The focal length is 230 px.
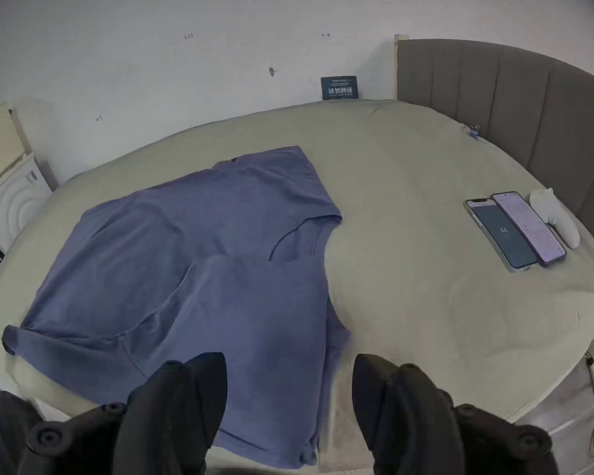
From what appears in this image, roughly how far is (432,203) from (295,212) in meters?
0.214

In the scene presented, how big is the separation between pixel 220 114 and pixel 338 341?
114.4 centimetres

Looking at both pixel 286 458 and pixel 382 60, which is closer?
pixel 286 458

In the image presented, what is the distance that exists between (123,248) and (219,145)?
439 millimetres

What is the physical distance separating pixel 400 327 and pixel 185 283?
0.251 metres

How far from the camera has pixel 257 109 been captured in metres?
1.008

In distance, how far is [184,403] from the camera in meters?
0.063

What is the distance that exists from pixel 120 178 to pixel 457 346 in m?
0.963

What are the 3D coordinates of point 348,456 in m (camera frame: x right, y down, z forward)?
(0.044, 0.173, 0.126)

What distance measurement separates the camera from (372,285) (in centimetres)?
23.9

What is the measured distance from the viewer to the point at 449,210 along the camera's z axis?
0.305 metres

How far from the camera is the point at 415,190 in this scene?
0.346 m

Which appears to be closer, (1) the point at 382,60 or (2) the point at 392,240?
(2) the point at 392,240

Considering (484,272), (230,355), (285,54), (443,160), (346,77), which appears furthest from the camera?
(346,77)

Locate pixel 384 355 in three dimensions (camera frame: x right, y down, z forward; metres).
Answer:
(0.081, 0.106, 0.184)

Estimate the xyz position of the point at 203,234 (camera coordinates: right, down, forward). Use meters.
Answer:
(-0.139, -0.006, 0.327)

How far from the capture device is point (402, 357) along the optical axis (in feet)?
0.588

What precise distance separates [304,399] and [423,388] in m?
0.134

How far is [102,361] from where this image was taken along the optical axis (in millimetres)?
184

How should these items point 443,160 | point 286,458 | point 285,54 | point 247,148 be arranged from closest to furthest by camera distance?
point 286,458
point 443,160
point 247,148
point 285,54

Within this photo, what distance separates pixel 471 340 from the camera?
17.3 cm

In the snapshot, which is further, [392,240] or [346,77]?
[346,77]

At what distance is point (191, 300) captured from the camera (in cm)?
24.0
